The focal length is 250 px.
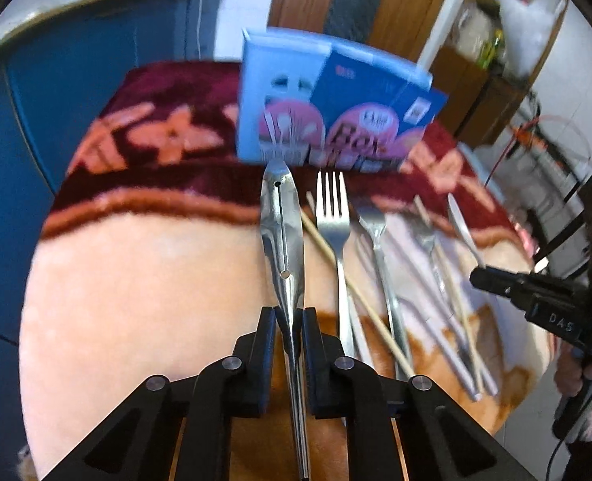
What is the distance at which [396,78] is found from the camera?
0.474 ft

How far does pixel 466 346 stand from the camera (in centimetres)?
14.9

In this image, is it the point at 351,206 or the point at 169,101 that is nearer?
the point at 351,206

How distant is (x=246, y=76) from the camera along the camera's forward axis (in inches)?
5.93

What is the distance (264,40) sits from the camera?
4.97 inches

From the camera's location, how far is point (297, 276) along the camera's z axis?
127 mm

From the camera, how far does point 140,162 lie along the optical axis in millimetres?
208

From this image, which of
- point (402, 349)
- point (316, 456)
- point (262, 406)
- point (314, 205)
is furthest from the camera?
point (314, 205)

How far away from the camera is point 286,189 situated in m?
0.150

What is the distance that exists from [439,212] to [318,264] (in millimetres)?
158

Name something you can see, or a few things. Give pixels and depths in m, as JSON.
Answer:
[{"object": "slotted steel utensil", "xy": [282, 224], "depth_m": 0.138}]

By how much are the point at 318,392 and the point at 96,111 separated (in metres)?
0.799

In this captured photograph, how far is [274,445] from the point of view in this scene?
10.0 centimetres

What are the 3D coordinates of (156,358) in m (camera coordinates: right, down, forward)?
(-0.078, 0.065, 0.112)

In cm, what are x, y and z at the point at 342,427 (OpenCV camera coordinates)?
(2.7, 10.6, 11.1)

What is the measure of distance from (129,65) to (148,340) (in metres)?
0.854

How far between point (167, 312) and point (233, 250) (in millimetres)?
58

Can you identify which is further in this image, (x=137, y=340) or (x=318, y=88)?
(x=318, y=88)
